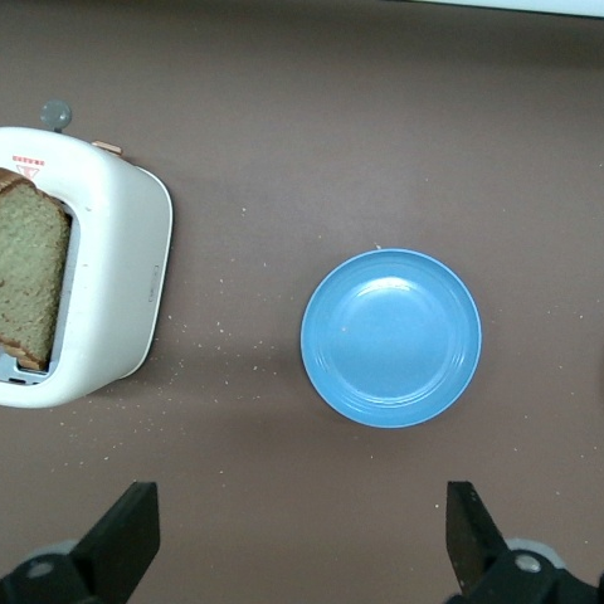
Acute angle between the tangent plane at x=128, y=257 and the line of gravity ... 0 degrees
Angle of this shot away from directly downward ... 4 degrees
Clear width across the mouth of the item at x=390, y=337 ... 18.4 cm
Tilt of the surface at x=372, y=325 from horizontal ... 2 degrees
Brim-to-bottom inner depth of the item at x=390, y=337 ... 1.5 cm
